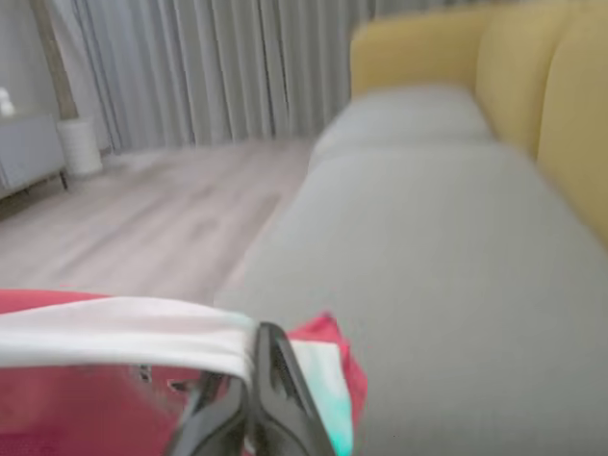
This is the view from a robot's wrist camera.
(1) ok so the point at (433, 62) and the point at (254, 138), which one is further away from the camera in this shot
Format: JSON
Solution: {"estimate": "point at (254, 138)"}
(2) ok so the point at (32, 258) and the point at (210, 2), which one is further away from the camera in this shot
Format: JSON
Solution: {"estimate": "point at (210, 2)"}
(3) ok so the point at (214, 257) and the point at (557, 30), which one is further away from the camera in this shot
Format: JSON
Solution: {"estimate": "point at (214, 257)"}
(4) For this image, determine the depth of the point at (448, 111). Report lengths in m. Format: JSON
Solution: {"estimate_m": 1.90}
(5) Please estimate how far the point at (32, 258) lies from the point at (448, 111). Report lengths in m. Format: JSON
Solution: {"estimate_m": 1.75}
